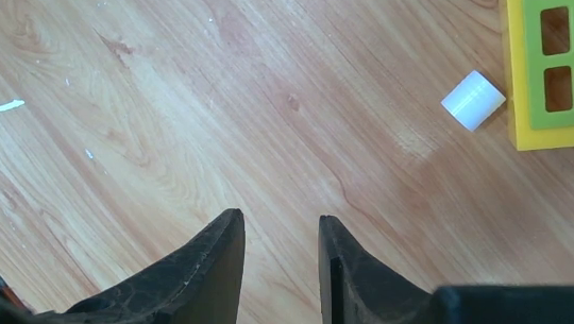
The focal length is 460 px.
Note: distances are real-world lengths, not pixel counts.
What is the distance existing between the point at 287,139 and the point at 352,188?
4.4 cm

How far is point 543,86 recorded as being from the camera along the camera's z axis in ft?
0.571

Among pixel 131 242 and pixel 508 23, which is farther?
pixel 131 242

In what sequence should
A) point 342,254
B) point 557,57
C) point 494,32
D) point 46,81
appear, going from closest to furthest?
point 342,254 → point 557,57 → point 494,32 → point 46,81

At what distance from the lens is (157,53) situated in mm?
263

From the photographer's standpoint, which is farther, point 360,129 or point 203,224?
point 203,224

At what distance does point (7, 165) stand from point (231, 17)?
0.196 meters

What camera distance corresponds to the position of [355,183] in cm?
24.1

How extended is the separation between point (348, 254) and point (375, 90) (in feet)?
0.465

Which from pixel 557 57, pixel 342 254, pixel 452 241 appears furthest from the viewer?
pixel 452 241

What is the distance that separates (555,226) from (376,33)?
0.416 ft

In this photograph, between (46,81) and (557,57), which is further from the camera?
(46,81)

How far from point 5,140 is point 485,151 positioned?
11.96 inches

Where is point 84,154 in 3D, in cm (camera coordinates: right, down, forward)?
(-13.0, -0.5, 29.5)

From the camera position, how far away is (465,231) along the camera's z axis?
22.8cm

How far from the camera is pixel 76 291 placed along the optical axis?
0.323 m

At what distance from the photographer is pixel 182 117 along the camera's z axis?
0.875ft

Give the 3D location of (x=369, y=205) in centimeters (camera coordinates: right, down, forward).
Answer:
(4.4, 2.3, 24.2)

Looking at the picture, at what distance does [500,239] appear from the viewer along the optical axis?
0.733ft

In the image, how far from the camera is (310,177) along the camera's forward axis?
0.249m

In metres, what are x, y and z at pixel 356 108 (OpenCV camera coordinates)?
(0.036, -0.027, 0.233)

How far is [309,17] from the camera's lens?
231 mm

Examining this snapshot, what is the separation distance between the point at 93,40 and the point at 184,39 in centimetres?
6.2
